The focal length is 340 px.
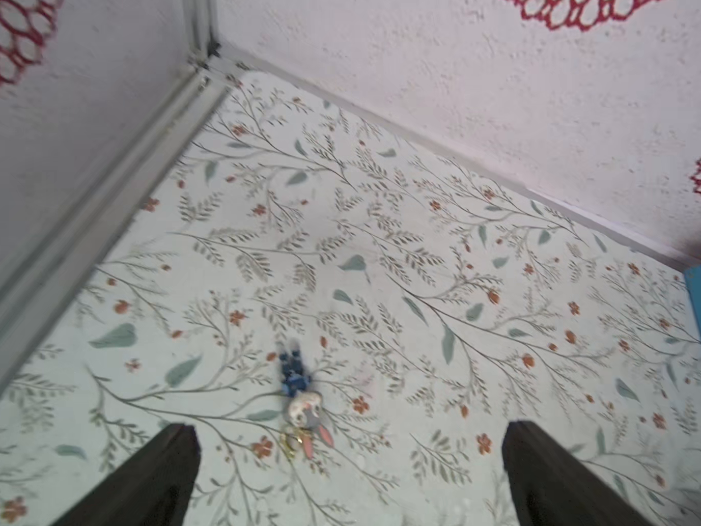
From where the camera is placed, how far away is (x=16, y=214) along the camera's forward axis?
30.9cm

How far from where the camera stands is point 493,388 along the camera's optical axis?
14.44 inches

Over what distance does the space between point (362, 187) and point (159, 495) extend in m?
0.38

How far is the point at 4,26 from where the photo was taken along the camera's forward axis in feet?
0.80

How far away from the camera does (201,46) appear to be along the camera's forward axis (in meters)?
0.44

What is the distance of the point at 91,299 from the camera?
0.976ft

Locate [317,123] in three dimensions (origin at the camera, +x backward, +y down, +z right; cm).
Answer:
(-44.3, -17.3, -4.3)

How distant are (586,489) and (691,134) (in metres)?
0.54

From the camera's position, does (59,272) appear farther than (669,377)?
No

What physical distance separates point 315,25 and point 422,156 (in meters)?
0.21

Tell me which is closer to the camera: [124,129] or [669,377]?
[124,129]

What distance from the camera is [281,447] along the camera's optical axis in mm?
292

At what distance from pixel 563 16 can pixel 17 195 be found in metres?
0.55

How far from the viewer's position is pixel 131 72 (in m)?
0.35

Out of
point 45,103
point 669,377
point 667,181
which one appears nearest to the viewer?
point 45,103

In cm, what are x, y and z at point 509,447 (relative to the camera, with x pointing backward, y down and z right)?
(-9.1, 4.5, 4.2)

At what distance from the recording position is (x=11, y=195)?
0.30 m

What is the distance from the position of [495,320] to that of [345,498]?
0.24 meters

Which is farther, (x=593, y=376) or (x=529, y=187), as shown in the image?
(x=529, y=187)

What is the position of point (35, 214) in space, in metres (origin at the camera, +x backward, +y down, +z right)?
(-0.326, -0.043, -0.294)

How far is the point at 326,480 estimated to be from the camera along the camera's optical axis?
0.960ft

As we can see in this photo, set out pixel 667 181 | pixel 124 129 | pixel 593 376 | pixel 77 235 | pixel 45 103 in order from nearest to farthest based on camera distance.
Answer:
pixel 45 103 → pixel 77 235 → pixel 124 129 → pixel 593 376 → pixel 667 181

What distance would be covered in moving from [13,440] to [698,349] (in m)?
0.75
